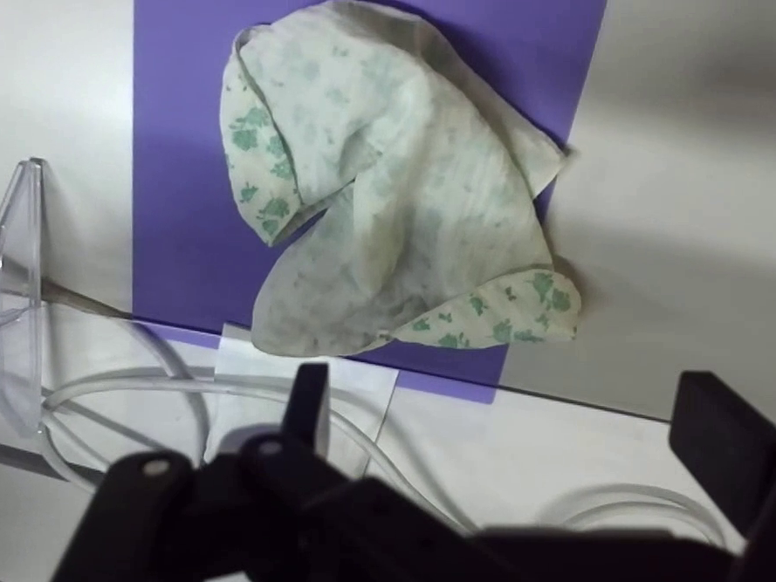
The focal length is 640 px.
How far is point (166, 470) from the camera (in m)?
0.106
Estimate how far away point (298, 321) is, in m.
0.400
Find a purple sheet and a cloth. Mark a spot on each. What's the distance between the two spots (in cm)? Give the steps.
Purple sheet: at (523, 40), depth ≈ 35.6 cm
Cloth: at (371, 133), depth ≈ 33.0 cm
Offset in the image plane ≈ 10.3 cm
Depth offset = 35.6 - 33.0 = 2.6 cm
Total distance = sqrt(offset in the image plane^2 + depth offset^2) = sqrt(10.3^2 + 2.6^2) = 10.6 cm
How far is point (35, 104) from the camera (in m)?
0.397
